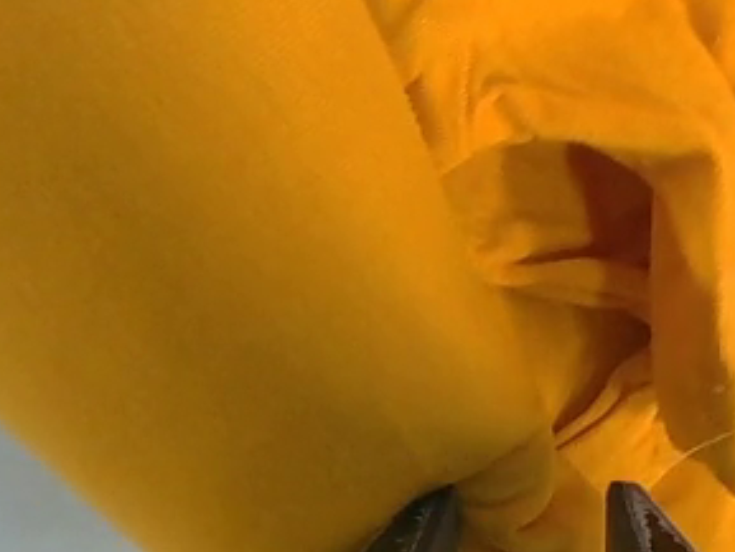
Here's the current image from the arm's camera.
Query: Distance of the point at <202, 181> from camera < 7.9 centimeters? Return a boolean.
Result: false
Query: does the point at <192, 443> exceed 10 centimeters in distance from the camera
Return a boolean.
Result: true
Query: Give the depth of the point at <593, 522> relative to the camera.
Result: about 15.7 centimeters
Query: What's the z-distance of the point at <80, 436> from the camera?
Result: about 13.0 centimeters
